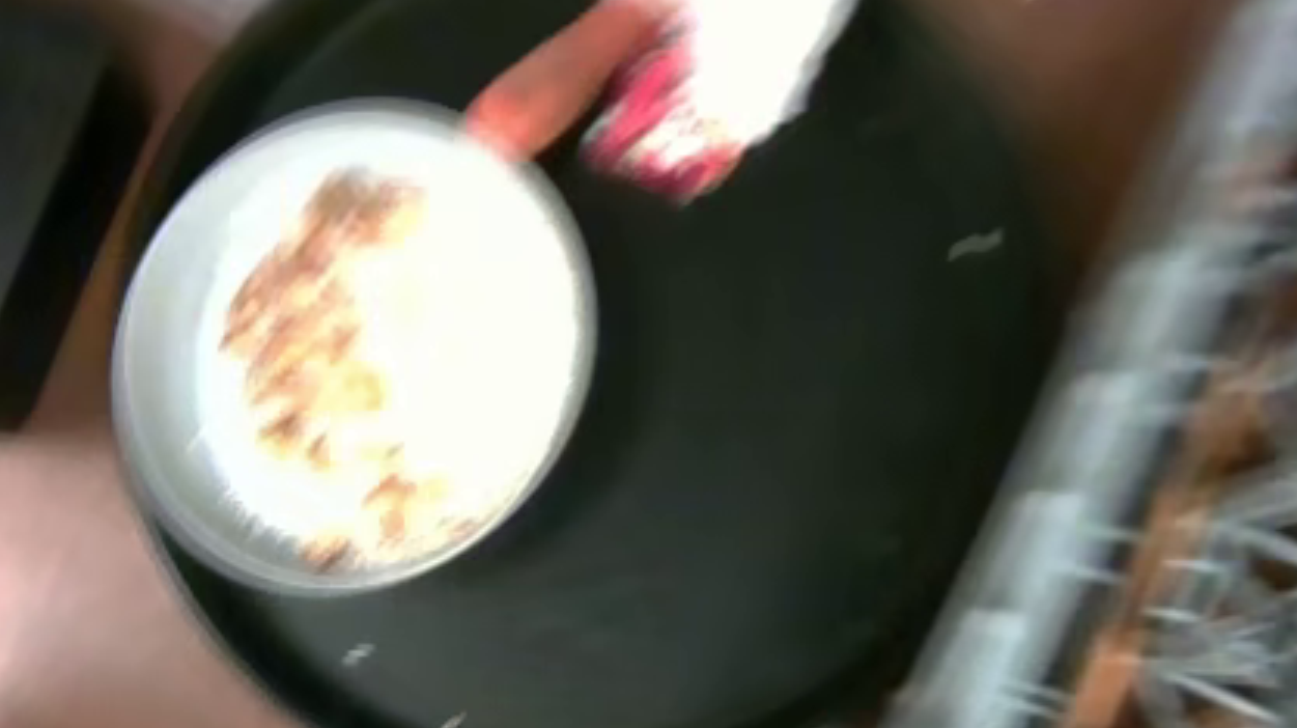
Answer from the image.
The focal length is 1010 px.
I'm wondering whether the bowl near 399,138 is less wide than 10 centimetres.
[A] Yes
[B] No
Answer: [B]
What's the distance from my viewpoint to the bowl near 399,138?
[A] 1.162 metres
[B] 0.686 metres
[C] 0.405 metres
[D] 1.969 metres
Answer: [C]
